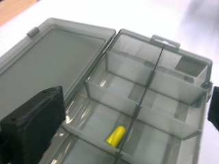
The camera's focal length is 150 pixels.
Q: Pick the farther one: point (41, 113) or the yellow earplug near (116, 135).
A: The yellow earplug near (116, 135).
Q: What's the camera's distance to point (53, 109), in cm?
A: 7.6 centimeters.
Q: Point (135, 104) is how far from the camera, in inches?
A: 6.0 inches.
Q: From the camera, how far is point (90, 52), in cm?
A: 24.1 centimeters.
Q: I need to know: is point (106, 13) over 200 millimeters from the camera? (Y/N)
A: Y.
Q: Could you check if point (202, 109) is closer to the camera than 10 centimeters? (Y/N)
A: N.
